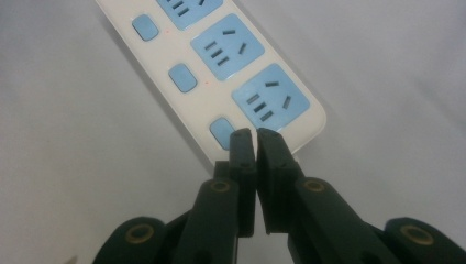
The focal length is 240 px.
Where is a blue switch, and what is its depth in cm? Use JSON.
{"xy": [221, 130], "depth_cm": 13.6}
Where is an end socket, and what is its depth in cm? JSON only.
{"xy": [269, 100], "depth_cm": 13.9}
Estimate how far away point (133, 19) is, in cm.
15.1
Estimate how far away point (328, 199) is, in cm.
6.4
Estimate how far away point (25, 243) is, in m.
0.154
